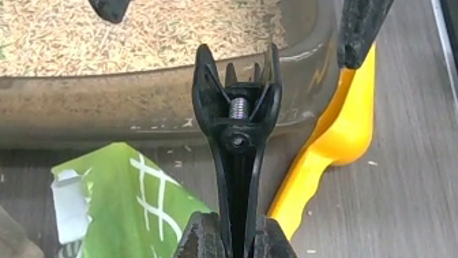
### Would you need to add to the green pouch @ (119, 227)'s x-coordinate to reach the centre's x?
yes

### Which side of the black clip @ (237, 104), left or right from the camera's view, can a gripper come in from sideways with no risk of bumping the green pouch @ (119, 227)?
right

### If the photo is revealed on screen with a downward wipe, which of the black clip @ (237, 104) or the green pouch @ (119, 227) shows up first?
the black clip

